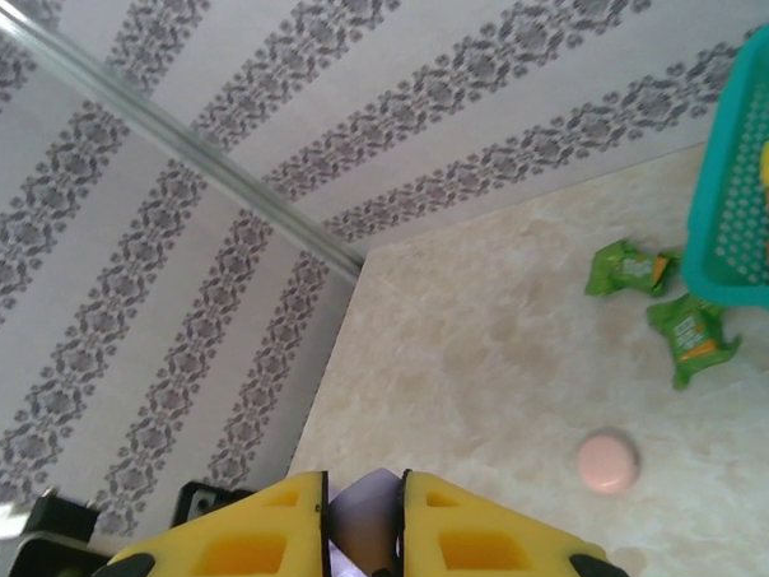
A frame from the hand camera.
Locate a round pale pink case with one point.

(x=606, y=463)

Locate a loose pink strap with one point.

Can't see any loose pink strap.

